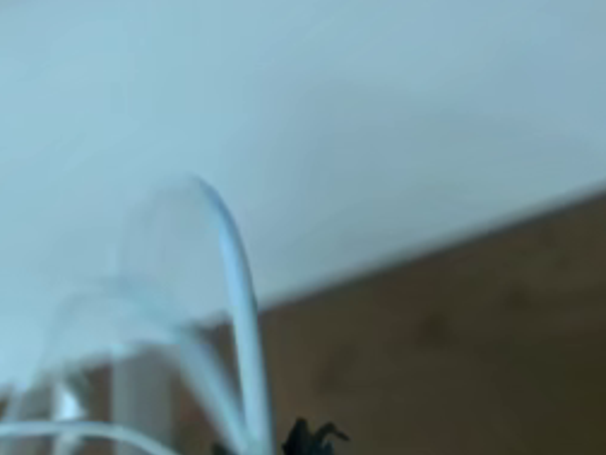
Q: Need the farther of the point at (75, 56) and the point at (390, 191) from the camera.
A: Farther: the point at (390, 191)
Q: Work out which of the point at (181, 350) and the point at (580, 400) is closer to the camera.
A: The point at (580, 400), I think.
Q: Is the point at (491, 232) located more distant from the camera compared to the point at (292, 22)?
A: Yes.
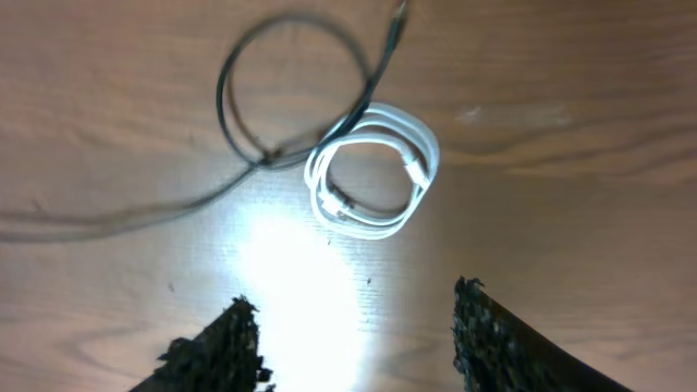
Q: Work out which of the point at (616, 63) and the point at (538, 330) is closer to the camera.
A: The point at (616, 63), I think.
